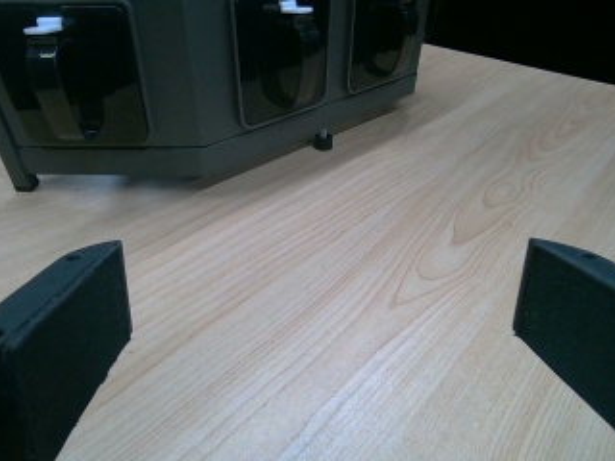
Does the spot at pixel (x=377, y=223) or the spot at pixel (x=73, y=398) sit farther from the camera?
the spot at pixel (x=377, y=223)
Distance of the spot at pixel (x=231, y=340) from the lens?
approx. 19.1 centimetres
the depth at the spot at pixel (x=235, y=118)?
approx. 27.2 centimetres
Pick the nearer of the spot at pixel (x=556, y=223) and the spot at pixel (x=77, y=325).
the spot at pixel (x=77, y=325)
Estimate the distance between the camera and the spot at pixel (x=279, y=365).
approx. 18.1 centimetres
